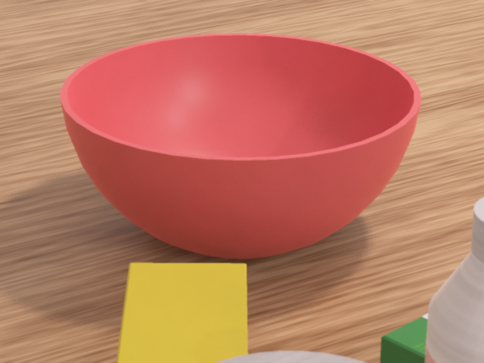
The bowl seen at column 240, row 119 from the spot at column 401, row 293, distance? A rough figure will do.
0.15m

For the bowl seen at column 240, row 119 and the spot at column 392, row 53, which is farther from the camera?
the spot at column 392, row 53

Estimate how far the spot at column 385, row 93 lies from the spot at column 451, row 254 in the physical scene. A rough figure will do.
0.09m

